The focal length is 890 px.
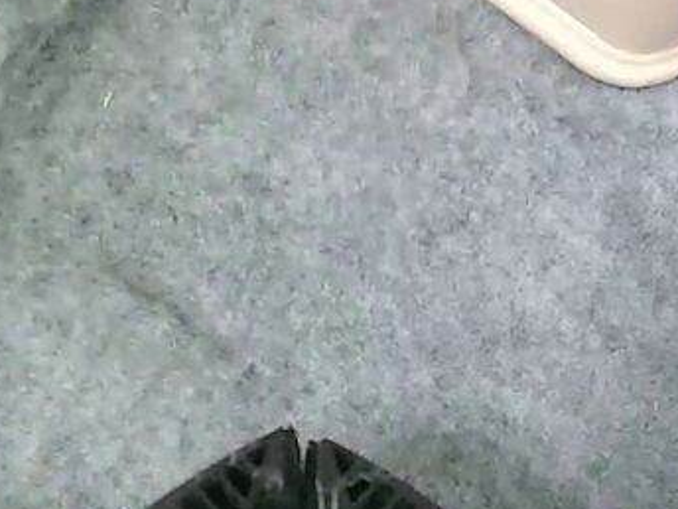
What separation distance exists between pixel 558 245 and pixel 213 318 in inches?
2.73

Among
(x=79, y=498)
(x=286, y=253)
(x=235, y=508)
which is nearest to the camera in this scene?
(x=235, y=508)

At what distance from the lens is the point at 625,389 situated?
0.546 feet

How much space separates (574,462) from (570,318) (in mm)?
28

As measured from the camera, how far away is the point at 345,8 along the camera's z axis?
0.190 meters

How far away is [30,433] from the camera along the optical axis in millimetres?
153

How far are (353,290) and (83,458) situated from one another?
0.186ft

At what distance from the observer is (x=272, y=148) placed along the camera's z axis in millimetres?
177

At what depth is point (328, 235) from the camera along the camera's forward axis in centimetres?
17.2

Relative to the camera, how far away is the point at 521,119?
18.5 cm

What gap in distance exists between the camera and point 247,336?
0.163m

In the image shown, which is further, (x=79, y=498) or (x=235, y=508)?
(x=79, y=498)

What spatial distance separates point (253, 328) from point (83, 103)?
56 millimetres

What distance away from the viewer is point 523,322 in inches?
6.68

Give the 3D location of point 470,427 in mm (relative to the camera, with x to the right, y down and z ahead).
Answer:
(24, 32, 161)

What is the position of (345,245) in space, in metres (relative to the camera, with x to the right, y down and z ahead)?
(0.001, -0.002, 0.172)

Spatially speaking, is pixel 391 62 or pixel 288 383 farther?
pixel 391 62

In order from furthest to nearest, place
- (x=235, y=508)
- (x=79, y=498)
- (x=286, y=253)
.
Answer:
(x=286, y=253), (x=79, y=498), (x=235, y=508)

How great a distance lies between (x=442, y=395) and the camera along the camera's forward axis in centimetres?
16.3

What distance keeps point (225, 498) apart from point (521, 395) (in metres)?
0.069

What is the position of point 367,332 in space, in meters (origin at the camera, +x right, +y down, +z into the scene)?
(0.005, 0.015, 0.166)

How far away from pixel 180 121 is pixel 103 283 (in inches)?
1.42

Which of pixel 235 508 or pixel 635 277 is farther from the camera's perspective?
pixel 635 277
